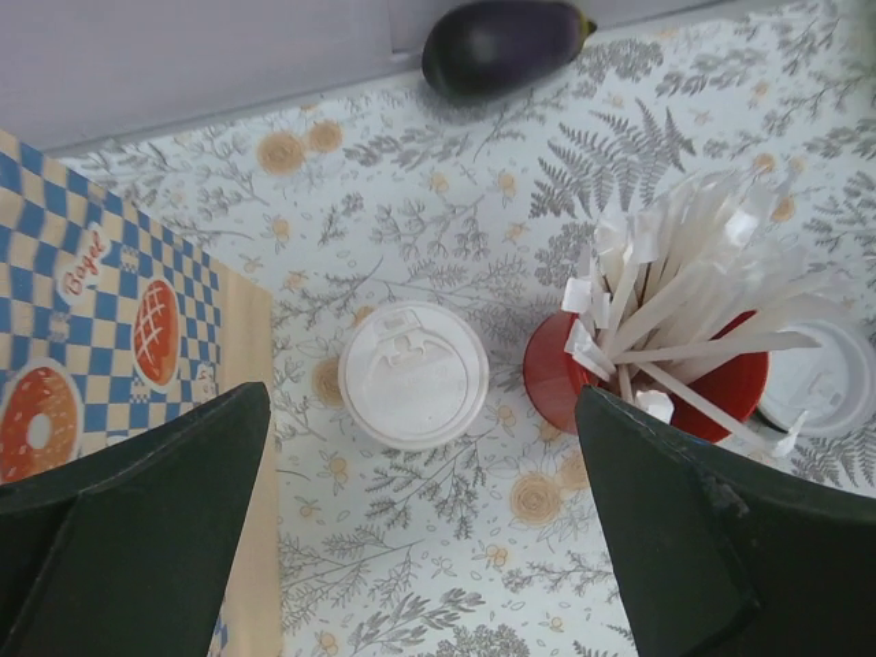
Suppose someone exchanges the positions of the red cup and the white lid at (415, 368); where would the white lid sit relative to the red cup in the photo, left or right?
Right.
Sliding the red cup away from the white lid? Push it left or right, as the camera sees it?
Right.
